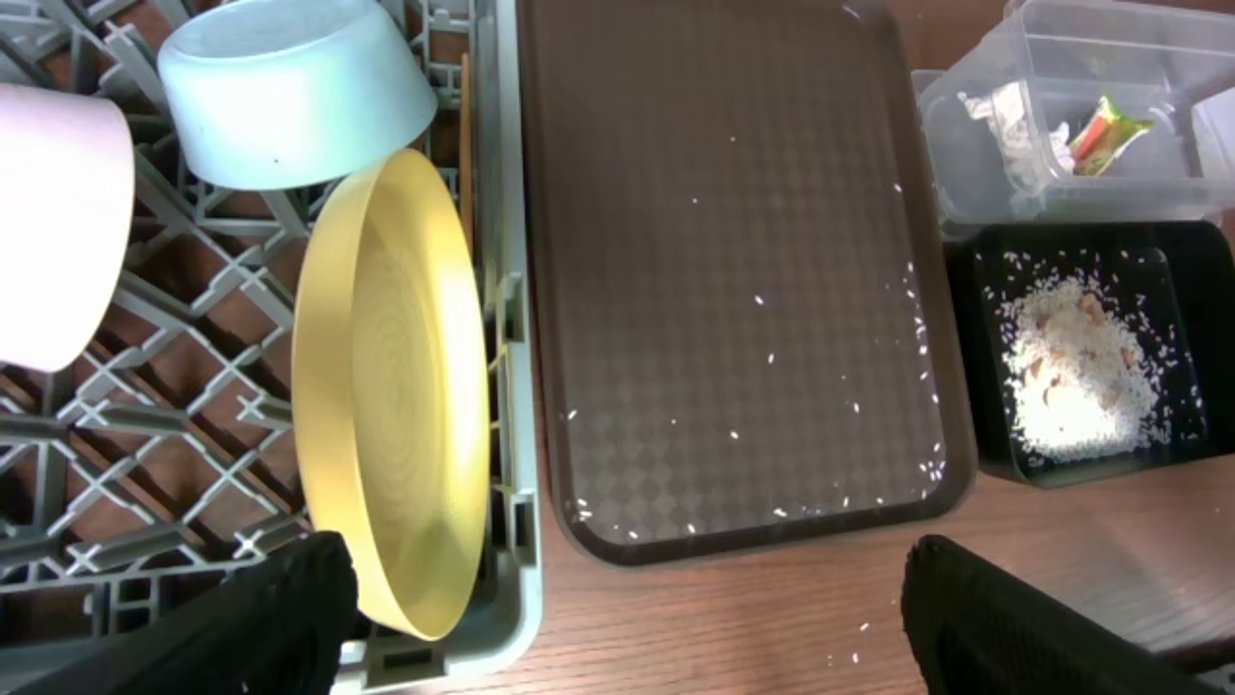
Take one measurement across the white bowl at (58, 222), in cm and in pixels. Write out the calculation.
True span ≈ 10.7 cm
Opposite edges: (67, 93), (67, 367)
Span in the image = 367 - 93 = 274 px
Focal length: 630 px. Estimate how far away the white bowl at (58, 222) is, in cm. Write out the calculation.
Depth = focal length · true span / span in the image = 630 · 10.7 / 274 = 24.6 cm
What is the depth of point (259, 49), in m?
0.250
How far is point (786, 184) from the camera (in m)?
0.442
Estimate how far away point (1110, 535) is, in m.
0.473
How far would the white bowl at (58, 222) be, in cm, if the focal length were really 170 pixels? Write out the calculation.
Depth = focal length · true span / span in the image = 170 · 10.7 / 274 = 6.6 cm
